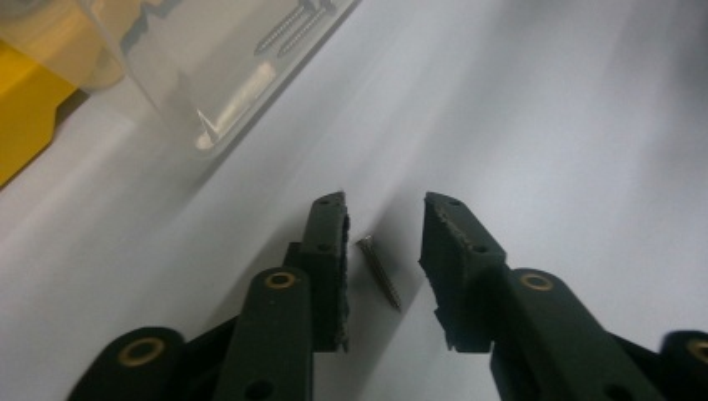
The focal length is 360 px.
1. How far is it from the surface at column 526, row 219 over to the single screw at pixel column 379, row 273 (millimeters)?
57 mm
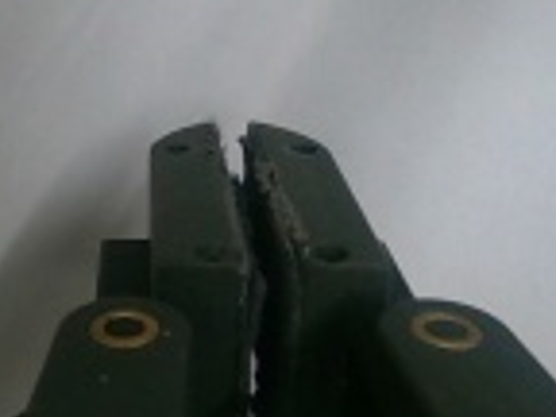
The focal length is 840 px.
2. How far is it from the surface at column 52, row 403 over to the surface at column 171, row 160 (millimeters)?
38 mm
